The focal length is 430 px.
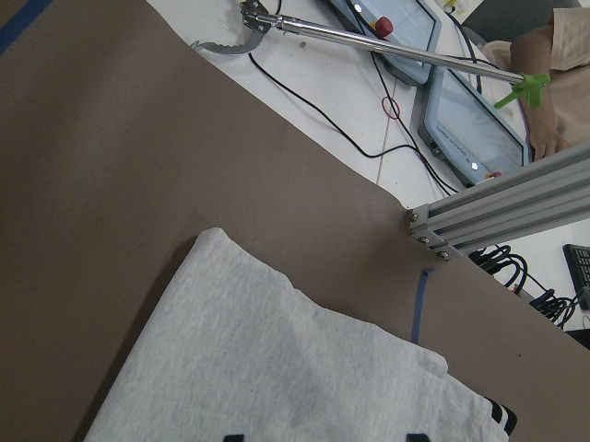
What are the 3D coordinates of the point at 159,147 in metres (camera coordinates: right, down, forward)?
(-0.099, -0.055, 0.310)

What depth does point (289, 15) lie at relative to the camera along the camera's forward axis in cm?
61.8

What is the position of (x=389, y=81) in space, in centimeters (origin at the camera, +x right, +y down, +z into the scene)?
(16.0, -24.2, 73.0)

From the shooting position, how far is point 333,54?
0.655m

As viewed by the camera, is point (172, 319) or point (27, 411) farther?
point (172, 319)

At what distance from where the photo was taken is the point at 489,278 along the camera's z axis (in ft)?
1.735

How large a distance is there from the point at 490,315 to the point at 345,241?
0.764 feet

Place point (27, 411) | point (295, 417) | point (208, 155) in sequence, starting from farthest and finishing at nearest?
point (208, 155) > point (295, 417) > point (27, 411)

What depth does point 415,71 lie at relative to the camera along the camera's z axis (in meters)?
0.735

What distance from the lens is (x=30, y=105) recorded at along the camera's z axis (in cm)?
26.5

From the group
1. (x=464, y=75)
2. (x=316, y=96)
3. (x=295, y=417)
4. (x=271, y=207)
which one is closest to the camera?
(x=295, y=417)

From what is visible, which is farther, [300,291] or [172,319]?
[300,291]

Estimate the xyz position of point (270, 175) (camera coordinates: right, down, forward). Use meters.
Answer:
(-0.021, -0.041, 0.366)

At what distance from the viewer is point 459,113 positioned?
0.786 metres

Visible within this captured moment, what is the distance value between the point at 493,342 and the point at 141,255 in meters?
0.408

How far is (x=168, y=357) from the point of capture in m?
0.266

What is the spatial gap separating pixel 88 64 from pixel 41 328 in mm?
179

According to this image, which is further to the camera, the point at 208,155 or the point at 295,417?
the point at 208,155

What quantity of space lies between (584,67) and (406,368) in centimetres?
106.7

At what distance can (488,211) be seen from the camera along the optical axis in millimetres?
385

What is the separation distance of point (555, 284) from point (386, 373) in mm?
681

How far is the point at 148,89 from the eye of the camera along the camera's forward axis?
319mm

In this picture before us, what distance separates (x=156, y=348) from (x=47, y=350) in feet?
0.191
